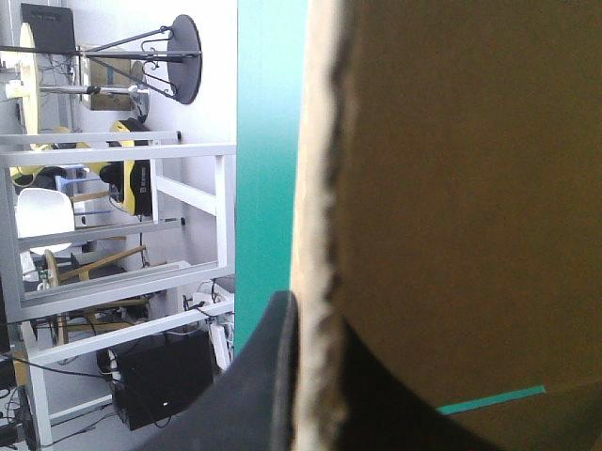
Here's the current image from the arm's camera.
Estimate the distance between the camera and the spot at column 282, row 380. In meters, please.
0.08 metres
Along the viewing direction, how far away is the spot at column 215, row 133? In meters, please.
2.19 metres
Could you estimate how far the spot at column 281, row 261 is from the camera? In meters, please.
0.48 metres
